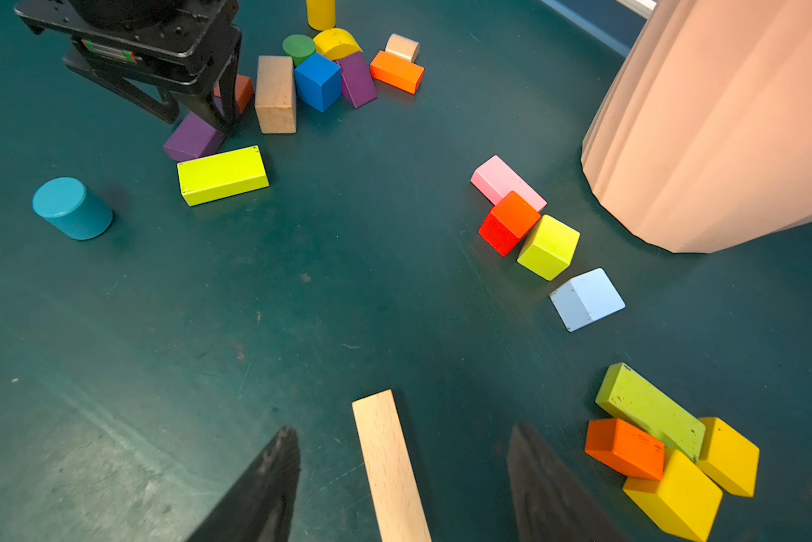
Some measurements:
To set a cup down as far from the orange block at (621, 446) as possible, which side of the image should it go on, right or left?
left

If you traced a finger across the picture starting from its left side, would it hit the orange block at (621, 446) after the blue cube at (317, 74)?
yes

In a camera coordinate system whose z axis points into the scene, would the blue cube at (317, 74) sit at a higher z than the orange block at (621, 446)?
yes

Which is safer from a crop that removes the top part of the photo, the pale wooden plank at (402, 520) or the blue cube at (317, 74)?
the pale wooden plank

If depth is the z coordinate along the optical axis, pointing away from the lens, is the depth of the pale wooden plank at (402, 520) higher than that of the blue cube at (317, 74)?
no

